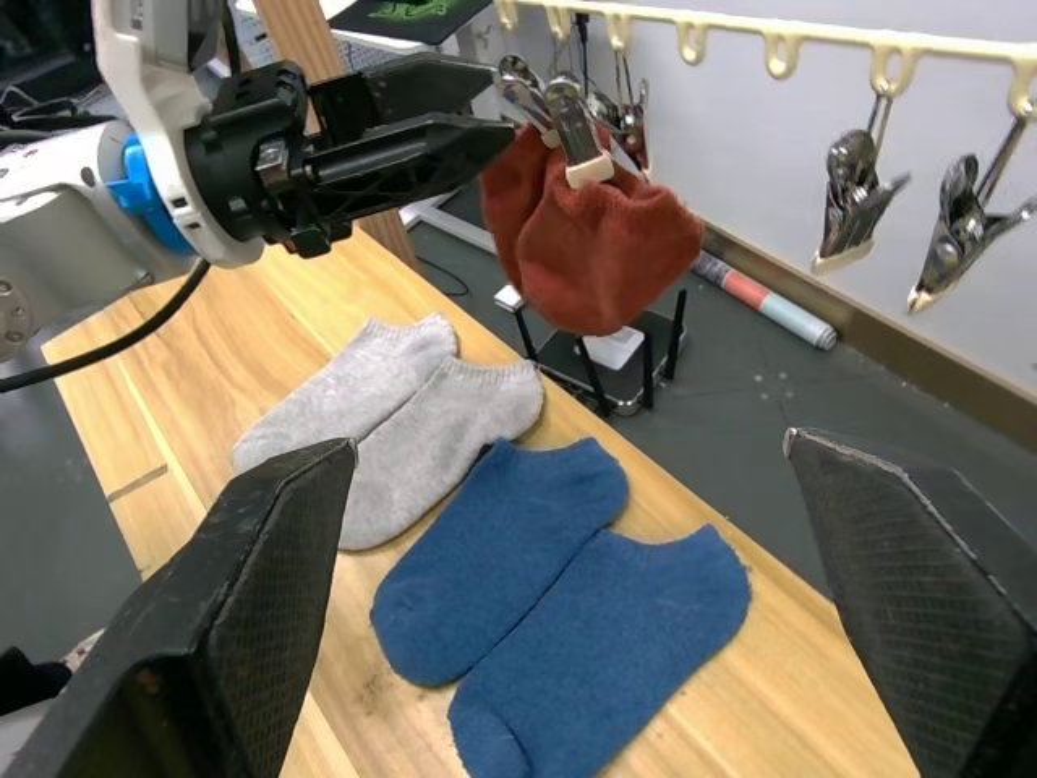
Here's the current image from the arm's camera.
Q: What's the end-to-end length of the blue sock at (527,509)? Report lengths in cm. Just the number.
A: 16.6
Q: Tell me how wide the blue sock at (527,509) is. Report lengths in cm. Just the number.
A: 7.5
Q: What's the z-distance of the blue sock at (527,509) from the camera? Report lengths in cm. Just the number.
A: 36.6
